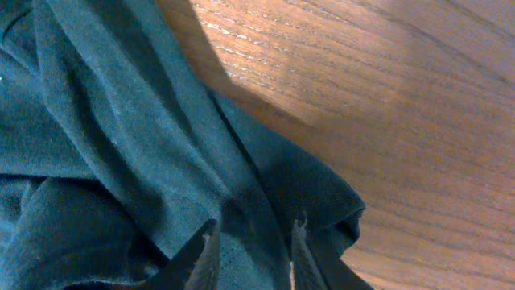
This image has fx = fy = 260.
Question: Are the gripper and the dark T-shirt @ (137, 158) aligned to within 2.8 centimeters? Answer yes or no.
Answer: No

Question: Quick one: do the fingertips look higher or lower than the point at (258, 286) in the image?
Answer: Higher

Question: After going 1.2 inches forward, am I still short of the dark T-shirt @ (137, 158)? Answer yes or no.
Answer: No

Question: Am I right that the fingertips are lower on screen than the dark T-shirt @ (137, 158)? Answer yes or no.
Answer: Yes

